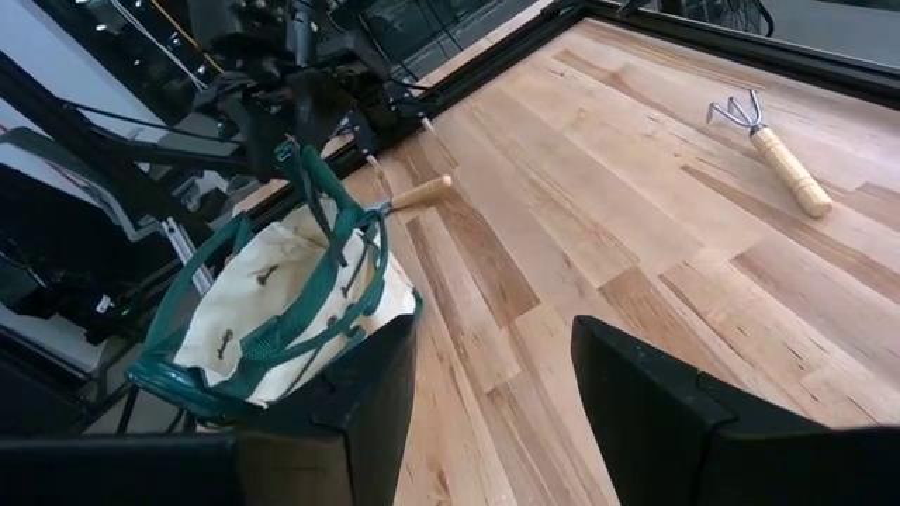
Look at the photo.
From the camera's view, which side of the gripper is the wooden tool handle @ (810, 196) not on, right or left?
left
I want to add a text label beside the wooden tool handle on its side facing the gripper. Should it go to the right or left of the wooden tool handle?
left
